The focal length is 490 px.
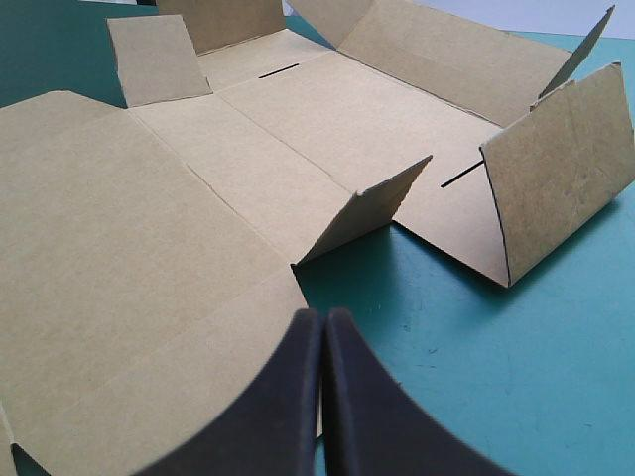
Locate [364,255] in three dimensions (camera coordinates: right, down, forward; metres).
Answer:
(0.035, 0.029, 0.355)

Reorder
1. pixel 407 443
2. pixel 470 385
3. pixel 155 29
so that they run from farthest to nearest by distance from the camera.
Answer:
1. pixel 155 29
2. pixel 470 385
3. pixel 407 443

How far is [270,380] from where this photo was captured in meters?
0.086

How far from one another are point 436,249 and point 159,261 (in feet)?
0.658

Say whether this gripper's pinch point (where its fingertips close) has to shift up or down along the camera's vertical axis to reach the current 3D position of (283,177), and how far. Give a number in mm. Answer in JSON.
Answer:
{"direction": "up", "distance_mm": 65}

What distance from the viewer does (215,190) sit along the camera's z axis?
16.41 inches

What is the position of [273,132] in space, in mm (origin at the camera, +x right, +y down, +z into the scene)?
(-42, -82, 485)

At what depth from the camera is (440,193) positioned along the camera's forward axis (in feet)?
1.349

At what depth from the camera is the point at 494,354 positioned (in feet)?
0.967

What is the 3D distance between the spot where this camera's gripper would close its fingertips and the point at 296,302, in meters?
0.202

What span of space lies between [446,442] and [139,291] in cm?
30.0

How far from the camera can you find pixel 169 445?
9.97 inches

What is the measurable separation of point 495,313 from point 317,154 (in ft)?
0.716

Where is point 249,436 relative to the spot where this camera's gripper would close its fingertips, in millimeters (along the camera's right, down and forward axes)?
(-10, -2, -54)

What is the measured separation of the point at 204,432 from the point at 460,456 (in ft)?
0.115

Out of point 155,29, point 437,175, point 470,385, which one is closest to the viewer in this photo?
point 470,385

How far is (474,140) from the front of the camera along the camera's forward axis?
47.2cm

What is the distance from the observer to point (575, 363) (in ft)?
0.941

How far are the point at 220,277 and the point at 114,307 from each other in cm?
7.0

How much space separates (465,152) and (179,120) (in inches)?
11.12

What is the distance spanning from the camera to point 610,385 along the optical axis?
0.906ft

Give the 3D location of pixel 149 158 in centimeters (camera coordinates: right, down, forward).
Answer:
(-15.3, -5.2, 45.2)

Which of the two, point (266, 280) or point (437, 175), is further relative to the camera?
point (437, 175)

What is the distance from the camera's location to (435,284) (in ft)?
1.108

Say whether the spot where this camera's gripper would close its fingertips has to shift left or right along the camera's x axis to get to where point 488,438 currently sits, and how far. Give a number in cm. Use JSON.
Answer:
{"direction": "right", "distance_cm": 8.8}

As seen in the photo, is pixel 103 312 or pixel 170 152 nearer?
pixel 103 312

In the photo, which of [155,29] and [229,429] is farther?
[155,29]
